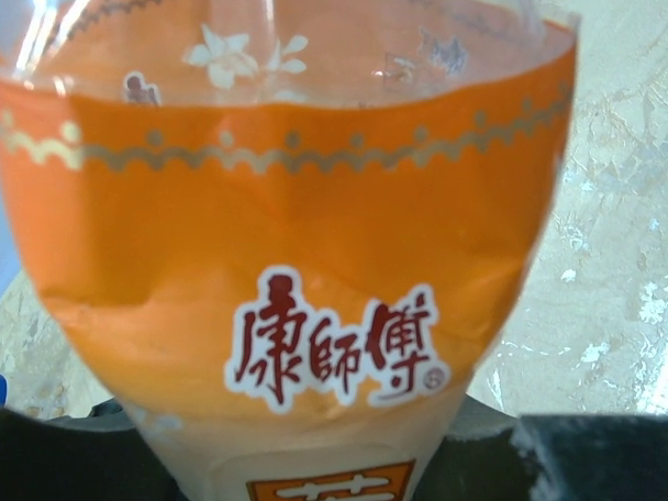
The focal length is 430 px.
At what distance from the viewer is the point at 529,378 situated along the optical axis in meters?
0.306

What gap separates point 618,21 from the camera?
1.266 feet

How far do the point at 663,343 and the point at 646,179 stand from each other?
12.6 cm

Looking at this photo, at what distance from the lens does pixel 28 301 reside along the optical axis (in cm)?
54.0

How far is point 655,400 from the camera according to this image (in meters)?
0.274

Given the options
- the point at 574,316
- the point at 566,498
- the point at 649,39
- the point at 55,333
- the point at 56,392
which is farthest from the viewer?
the point at 55,333

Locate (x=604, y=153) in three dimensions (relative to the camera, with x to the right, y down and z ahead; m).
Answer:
(0.221, -0.079, 0.346)

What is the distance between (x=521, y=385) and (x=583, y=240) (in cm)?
12.2

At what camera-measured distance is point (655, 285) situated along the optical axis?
0.299m

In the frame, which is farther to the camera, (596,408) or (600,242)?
(600,242)

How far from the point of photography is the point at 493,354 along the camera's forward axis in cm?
32.0

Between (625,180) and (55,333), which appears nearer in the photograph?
(625,180)

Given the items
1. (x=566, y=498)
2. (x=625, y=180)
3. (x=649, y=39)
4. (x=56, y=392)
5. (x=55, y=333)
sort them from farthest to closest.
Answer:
(x=55, y=333), (x=56, y=392), (x=649, y=39), (x=625, y=180), (x=566, y=498)

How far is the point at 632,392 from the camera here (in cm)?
28.0

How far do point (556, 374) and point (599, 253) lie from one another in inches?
3.84

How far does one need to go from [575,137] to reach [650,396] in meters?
0.208

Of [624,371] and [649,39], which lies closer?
[624,371]

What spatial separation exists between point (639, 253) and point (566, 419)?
0.343 meters

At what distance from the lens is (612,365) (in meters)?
0.290

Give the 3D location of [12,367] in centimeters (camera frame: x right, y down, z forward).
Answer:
(-38.4, 14.0, 50.5)

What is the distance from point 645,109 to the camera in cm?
34.7

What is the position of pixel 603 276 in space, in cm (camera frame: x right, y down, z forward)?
(19.9, 1.9, 31.2)
